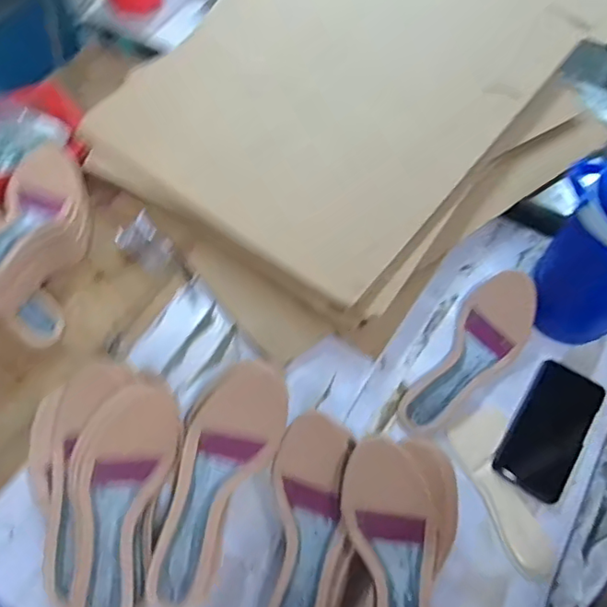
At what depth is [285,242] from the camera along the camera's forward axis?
784mm

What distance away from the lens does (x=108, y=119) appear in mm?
786

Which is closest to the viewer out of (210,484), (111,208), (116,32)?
(210,484)

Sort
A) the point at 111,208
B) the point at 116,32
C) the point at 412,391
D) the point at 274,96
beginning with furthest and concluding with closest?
the point at 116,32, the point at 111,208, the point at 274,96, the point at 412,391

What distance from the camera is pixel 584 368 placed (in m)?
0.693

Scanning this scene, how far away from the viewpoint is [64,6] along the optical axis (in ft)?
3.418

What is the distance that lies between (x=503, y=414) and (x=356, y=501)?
246mm

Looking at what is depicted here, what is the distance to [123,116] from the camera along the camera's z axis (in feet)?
2.573

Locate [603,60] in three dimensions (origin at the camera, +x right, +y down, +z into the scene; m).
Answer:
(0.548, -0.442, 1.064)

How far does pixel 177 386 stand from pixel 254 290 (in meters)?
0.154

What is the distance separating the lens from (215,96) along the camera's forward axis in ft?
2.504

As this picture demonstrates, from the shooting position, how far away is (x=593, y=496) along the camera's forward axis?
3.795 ft

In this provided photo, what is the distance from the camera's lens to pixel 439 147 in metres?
0.732

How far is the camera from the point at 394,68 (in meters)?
0.784

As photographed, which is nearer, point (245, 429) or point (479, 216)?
point (245, 429)

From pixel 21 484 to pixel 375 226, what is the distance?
52.9cm

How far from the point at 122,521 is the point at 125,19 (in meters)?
0.858

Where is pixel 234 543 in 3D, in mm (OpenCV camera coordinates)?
(-74, 258, 578)

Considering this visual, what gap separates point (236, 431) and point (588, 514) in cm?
93.0

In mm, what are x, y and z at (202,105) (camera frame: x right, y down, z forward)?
(-137, -265, 767)

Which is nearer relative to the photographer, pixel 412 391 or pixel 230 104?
pixel 412 391

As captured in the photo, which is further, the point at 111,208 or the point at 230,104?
the point at 111,208

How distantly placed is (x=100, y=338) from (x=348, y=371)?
32.0cm
